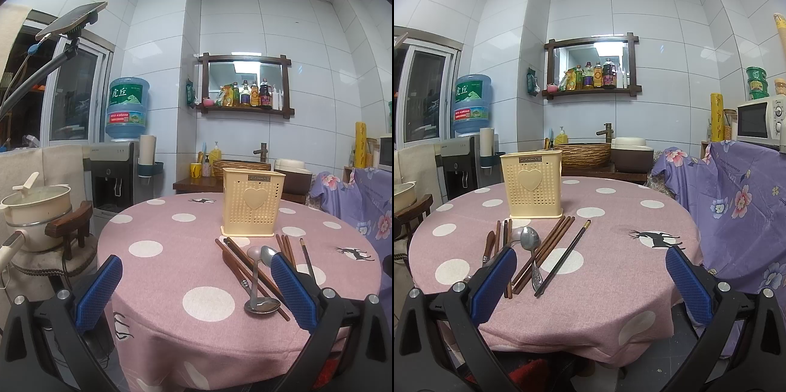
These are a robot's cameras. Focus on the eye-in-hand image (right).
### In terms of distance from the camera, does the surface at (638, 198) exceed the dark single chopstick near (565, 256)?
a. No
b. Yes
b

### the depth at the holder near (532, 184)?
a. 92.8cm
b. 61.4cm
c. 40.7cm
c

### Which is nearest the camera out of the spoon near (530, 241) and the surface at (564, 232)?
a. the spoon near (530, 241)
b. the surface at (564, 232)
a

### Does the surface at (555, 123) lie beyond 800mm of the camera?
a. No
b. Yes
b

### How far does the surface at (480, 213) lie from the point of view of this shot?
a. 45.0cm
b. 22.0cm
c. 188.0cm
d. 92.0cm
a

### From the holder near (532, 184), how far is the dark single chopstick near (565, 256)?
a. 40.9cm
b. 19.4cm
b

